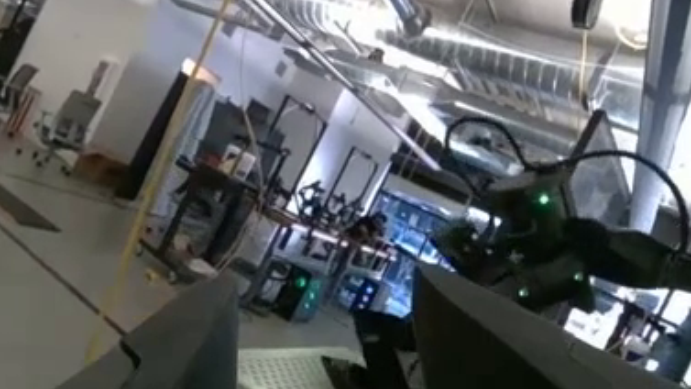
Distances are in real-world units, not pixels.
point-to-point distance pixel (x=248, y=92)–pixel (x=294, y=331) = 218 centimetres.
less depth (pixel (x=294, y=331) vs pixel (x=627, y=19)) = Pixel (x=627, y=19).
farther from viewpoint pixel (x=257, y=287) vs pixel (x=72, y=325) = Pixel (x=257, y=287).
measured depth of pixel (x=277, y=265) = 483 centimetres.
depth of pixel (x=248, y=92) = 539 centimetres.
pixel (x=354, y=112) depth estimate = 537 centimetres.
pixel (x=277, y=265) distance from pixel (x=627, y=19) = 297 centimetres.
